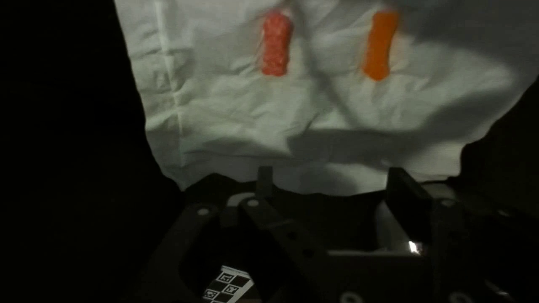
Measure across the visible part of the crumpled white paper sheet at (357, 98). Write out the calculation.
True size ~ 20.8 cm
Edge pixels: (141, 98), (520, 98)
Size in the image = 520 - 141 = 379 px
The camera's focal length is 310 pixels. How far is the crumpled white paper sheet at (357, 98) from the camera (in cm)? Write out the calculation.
Distance from the camera = focal length * true size / size in the image = 310 * 20.8 / 379 = 17.0 cm
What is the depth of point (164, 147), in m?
0.20
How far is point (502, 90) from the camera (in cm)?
16.3
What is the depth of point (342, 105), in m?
0.17
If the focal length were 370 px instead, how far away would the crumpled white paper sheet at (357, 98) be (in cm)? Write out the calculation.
Distance from the camera = focal length * true size / size in the image = 370 * 20.8 / 379 = 20.3 cm
